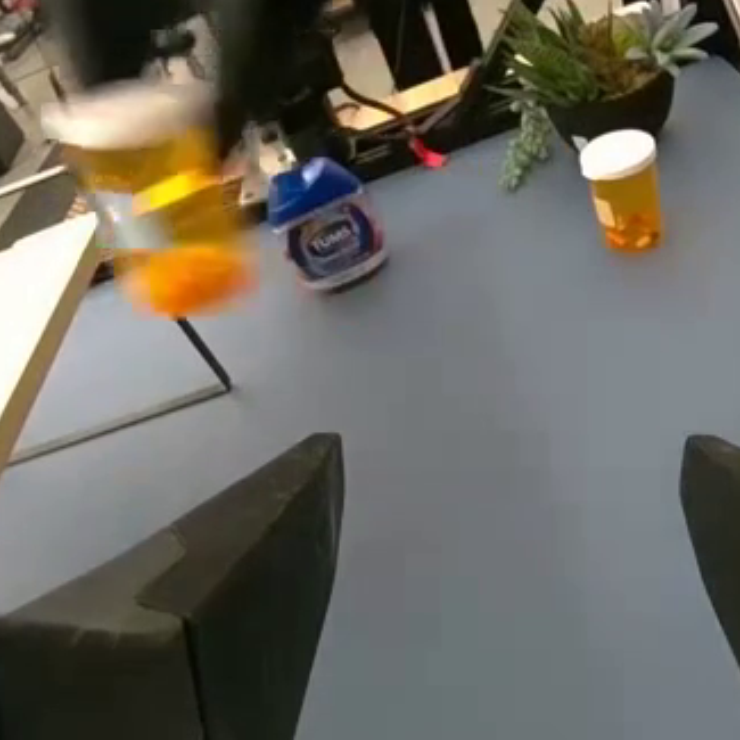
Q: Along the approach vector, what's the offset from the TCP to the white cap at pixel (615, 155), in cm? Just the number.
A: 36.3
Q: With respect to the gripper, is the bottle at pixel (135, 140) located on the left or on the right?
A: left
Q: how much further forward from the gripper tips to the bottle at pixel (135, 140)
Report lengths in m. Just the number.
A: 0.120
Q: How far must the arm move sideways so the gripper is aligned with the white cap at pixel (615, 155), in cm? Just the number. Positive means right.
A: 9.0
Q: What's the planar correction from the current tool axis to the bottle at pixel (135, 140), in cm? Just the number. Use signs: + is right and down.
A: (-10.0, -3.7)
